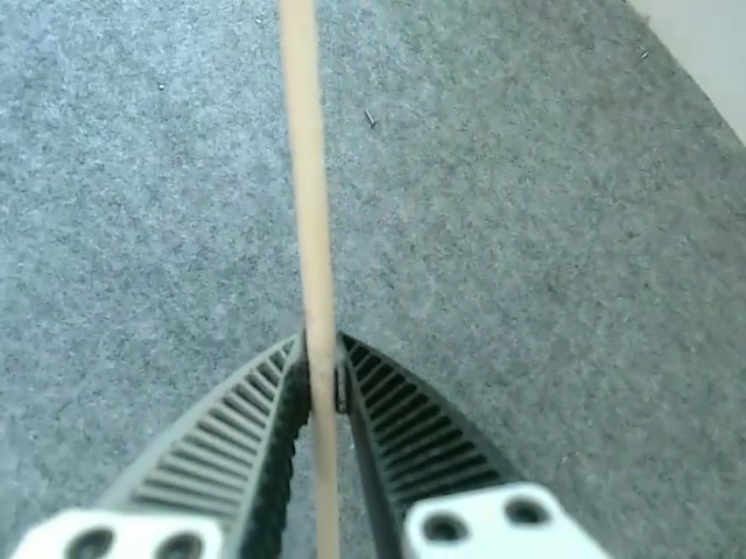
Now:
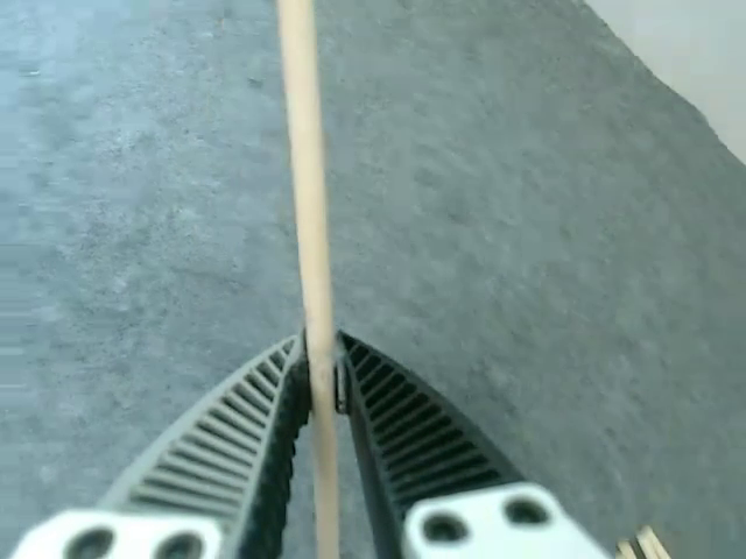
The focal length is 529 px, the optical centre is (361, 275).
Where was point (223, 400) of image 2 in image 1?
on the gripper
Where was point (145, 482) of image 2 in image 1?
on the gripper
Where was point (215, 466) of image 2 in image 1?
on the gripper
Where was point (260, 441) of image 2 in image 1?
on the gripper
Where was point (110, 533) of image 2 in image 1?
on the gripper
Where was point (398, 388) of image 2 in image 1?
on the gripper
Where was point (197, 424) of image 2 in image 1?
on the gripper
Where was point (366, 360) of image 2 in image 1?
on the gripper
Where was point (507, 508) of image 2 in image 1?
on the gripper
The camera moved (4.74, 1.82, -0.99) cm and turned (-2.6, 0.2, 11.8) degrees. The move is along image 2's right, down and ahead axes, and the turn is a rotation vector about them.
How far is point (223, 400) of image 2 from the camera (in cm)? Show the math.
Match in image 1: it moves with the camera, so can't triangulate
Estimated depth ≈ 10.3 cm
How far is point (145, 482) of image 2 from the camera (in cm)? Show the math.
Match in image 1: it moves with the camera, so can't triangulate
Estimated depth ≈ 8.5 cm
